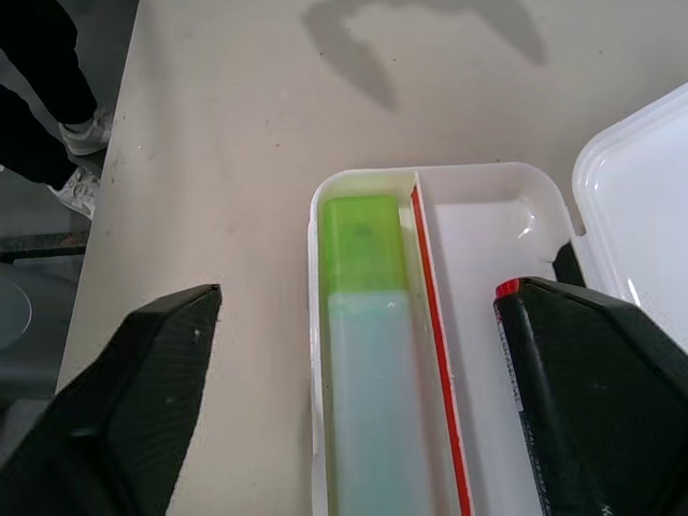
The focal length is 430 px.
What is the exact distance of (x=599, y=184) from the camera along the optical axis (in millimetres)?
159

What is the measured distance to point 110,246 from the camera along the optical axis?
0.551 ft

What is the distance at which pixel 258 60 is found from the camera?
0.691ft

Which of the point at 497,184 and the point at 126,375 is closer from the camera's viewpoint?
the point at 126,375

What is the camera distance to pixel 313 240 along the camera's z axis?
0.539 ft

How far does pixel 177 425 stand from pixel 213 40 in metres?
0.205

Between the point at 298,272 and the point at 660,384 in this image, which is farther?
the point at 298,272

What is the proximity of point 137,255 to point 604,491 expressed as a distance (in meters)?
0.162

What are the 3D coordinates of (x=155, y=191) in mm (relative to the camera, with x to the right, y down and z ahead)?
(-78, -28, 179)

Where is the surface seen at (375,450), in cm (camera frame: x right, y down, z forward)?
(1.2, 6.1, 13.4)

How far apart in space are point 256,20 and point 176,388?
0.211 m

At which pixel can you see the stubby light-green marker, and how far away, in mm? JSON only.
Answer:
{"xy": [366, 324], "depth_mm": 148}

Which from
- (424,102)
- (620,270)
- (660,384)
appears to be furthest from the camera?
(424,102)

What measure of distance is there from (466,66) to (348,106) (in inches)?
2.57

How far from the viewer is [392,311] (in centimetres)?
14.9

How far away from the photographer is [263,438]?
0.475 ft

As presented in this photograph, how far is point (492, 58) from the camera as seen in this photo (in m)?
0.213

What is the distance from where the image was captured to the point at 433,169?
0.166 metres
